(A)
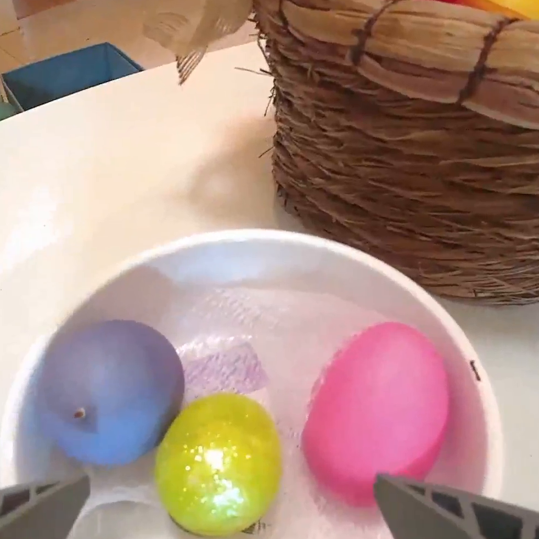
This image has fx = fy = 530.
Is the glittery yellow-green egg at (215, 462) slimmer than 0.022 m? no
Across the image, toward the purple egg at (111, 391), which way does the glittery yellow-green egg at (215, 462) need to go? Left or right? left
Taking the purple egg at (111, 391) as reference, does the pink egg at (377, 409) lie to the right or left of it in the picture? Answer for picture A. right
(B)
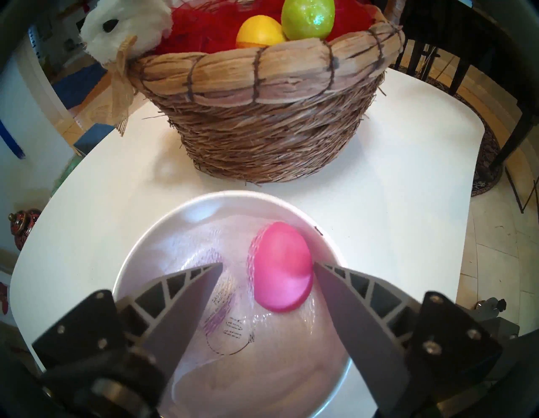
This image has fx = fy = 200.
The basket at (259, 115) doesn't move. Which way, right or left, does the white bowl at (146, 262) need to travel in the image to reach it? right
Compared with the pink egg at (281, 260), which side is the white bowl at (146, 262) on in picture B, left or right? left
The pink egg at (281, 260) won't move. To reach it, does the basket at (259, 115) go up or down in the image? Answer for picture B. down
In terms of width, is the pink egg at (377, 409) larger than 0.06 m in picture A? no
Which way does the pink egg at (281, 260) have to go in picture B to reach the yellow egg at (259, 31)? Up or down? up
